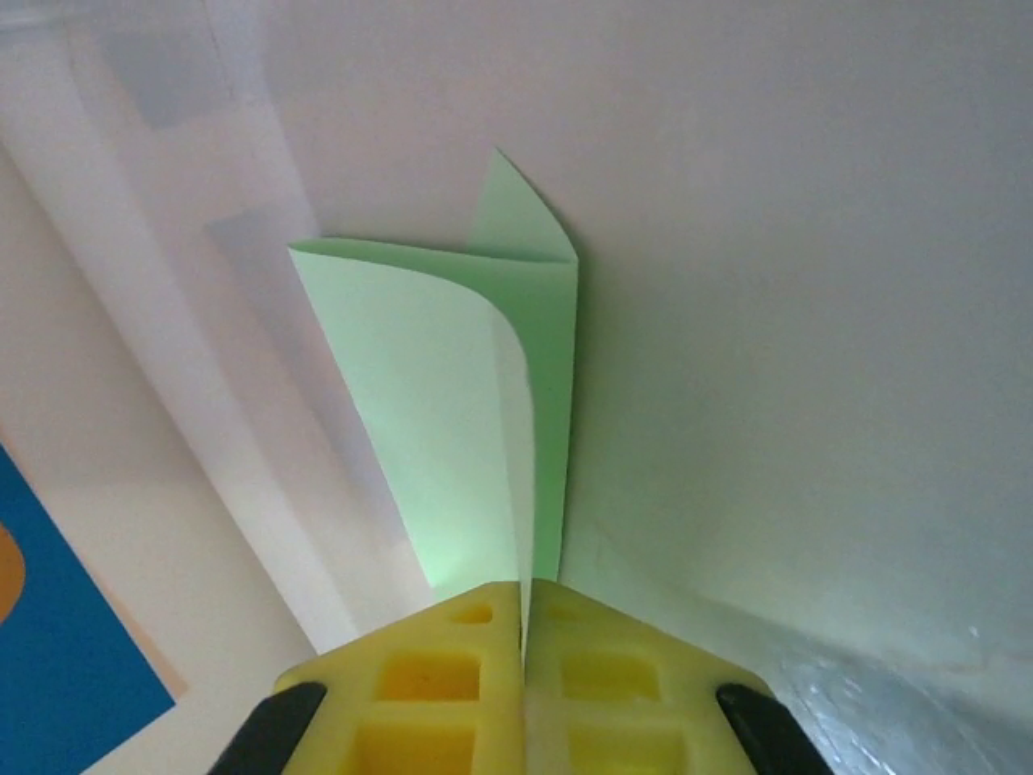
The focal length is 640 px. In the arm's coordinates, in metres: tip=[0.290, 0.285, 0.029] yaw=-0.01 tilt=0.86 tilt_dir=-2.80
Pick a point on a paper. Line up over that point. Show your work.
Paper: at (449, 343)
Spot straight below the gripper: (601, 547)
Gap right in the image ≈ -0.032 m
Gap up in the image ≈ 0.025 m
Image right, in the arm's axes = (cos(yaw), sin(yaw)) = (cos(-0.01), sin(-0.01)) = (1.000, -0.010)
Image up, in the arm's axes = (-sin(yaw), cos(yaw)) = (0.010, 1.000)
Move = gap right * image right + gap up * image up = -0.032 * (1.000, -0.010) + 0.025 * (0.010, 1.000) = (-0.032, 0.025) m
New position = tip + move = (0.290, 0.285) + (-0.032, 0.025) = (0.258, 0.310) m
Length of the move = sqrt((-0.032)^2 + 0.025^2) = 0.041 m
Lined up to begin with (within 0.02 m)? 0.041 >= 0.02, so no
